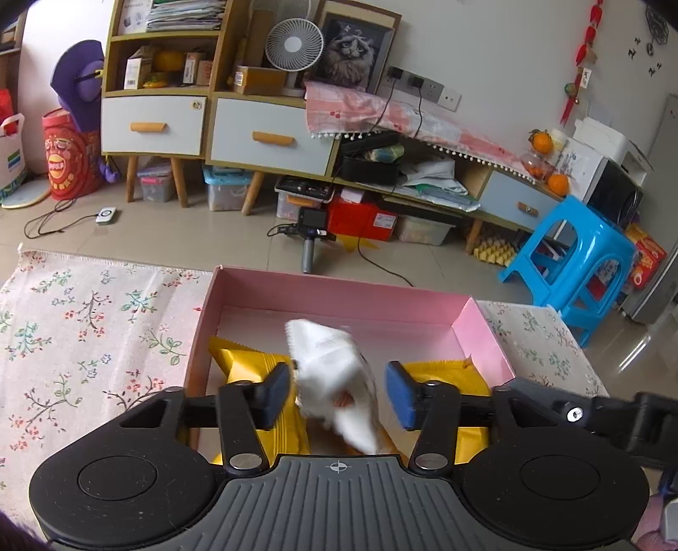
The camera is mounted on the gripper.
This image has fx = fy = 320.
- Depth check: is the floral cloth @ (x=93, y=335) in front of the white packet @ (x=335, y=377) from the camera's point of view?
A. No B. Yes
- A. No
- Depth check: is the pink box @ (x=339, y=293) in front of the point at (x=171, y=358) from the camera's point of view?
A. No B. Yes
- A. No
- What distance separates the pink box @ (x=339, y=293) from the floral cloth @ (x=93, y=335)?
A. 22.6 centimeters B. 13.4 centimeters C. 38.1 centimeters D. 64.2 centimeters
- A. 22.6 centimeters
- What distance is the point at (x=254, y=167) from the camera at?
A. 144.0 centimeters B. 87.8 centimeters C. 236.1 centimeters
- B. 87.8 centimeters
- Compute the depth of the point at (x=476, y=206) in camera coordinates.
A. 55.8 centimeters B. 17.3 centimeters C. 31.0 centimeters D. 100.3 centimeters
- D. 100.3 centimeters
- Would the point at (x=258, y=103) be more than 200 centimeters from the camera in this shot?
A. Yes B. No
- B. No
